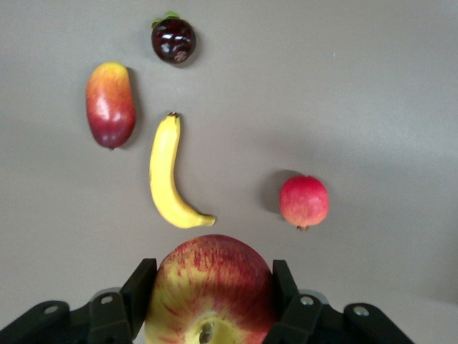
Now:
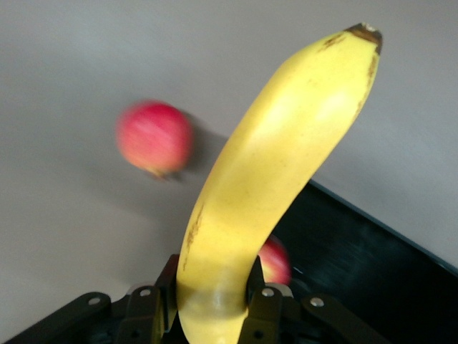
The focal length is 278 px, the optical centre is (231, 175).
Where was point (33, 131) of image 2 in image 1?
[195, 200]
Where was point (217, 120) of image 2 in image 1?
[335, 178]
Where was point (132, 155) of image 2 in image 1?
[292, 217]
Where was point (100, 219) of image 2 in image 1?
hidden
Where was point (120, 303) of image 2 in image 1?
on the gripper
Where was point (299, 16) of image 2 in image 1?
[393, 101]
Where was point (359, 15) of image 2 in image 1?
[437, 96]
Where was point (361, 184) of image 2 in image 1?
[440, 213]
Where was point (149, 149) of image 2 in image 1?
[308, 213]
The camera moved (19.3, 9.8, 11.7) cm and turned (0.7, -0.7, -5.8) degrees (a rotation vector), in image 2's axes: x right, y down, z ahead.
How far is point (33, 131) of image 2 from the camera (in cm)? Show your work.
Match in image 1: (195, 200)
Lens distortion: small
With the camera's turn undone = (195, 200) rotated by (-0.7, 0.7, 5.8) degrees = (196, 200)
Shift in x = 196 - 33 = 163 px
Pixels from centre = 196 - 231 = -35 px
Depth = (focal length * move right - pixels from centre * move ahead) / shift = (278 * 19.3 - (-35) * 11.7) / 163 = (5365.4 - (-409.5)) / 163 = 5774.9 / 163 = 35.4 cm
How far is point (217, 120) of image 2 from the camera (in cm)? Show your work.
Match in image 1: (335, 178)
Lens distortion: small
With the camera's turn undone = (335, 178) rotated by (-0.7, 0.7, 5.8) degrees = (338, 192)
Shift in x = 338 - 217 = 121 px
Pixels from centre = 338 - 231 = 107 px
Depth = (focal length * move right - pixels from centre * move ahead) / shift = (278 * 19.3 - 107 * 11.7) / 121 = (5365.4 - 1251.9) / 121 = 4113.5 / 121 = 34.0 cm
